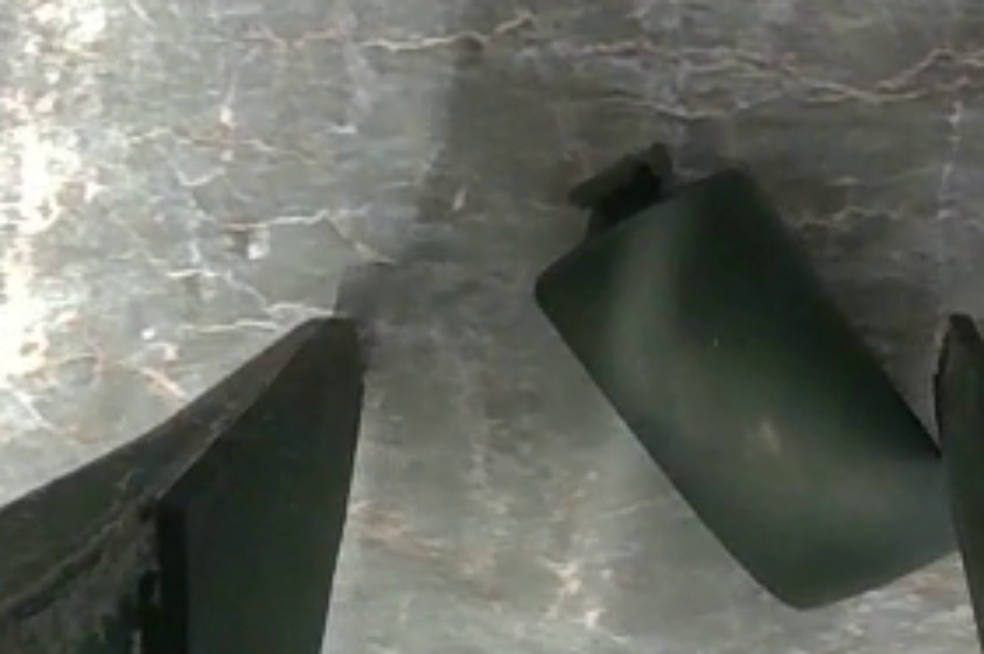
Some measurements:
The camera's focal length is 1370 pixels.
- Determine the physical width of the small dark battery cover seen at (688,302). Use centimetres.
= 2.5
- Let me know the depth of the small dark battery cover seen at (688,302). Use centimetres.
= 13.8
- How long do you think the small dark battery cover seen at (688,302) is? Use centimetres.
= 5.4
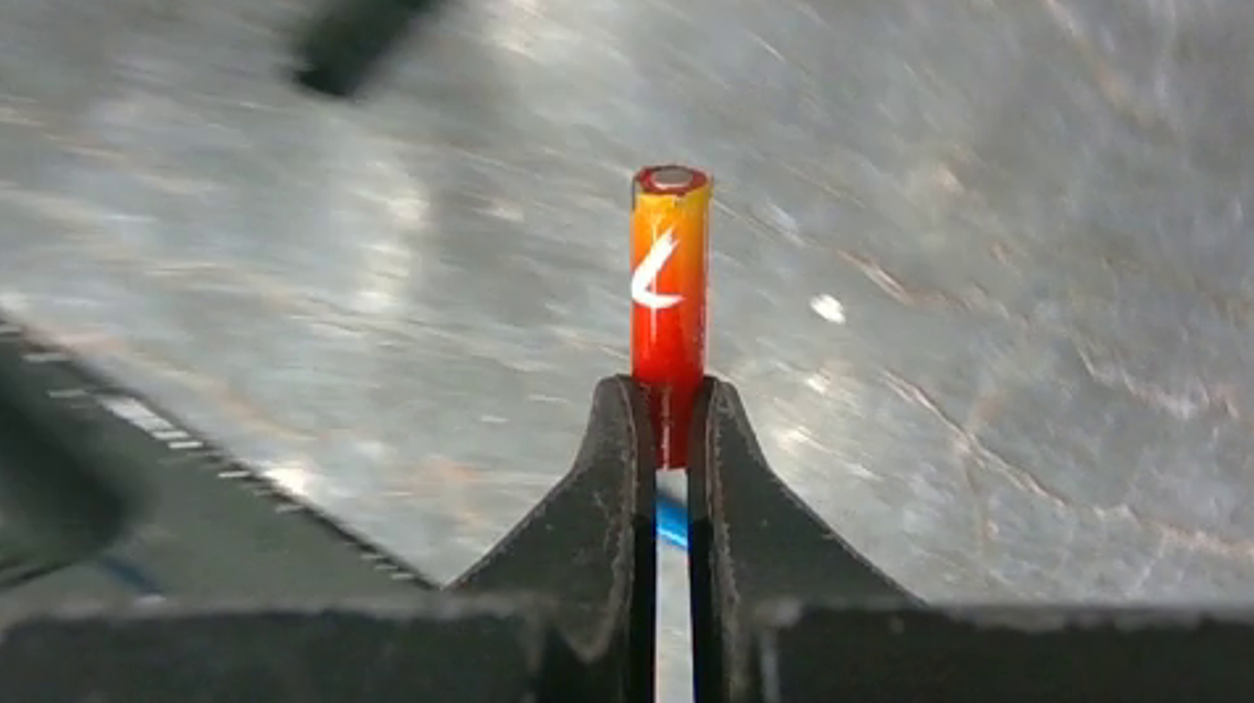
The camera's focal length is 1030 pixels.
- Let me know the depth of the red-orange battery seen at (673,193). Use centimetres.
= 12.8
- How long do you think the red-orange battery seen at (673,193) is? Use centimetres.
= 4.0
